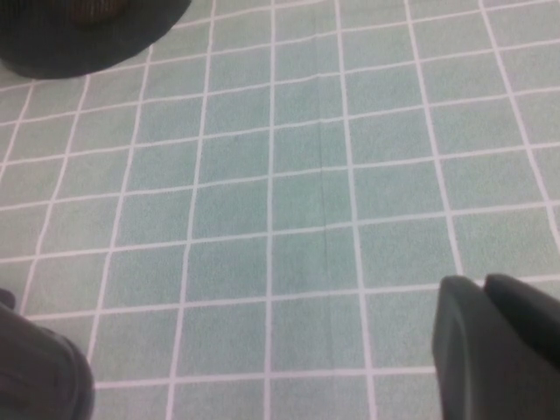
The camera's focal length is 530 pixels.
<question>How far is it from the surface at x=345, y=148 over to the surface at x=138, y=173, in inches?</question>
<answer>Roughly 5.4 inches</answer>
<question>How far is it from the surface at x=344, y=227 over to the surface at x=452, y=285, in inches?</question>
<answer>Roughly 7.4 inches</answer>
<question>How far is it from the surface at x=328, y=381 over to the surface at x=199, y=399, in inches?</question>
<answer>Roughly 2.6 inches</answer>
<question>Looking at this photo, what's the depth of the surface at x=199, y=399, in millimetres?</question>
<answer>Roughly 266 millimetres</answer>
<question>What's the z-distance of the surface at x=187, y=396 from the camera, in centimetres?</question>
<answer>Roughly 26.8 centimetres</answer>
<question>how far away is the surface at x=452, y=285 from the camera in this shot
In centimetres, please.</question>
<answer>Roughly 11.1 centimetres</answer>
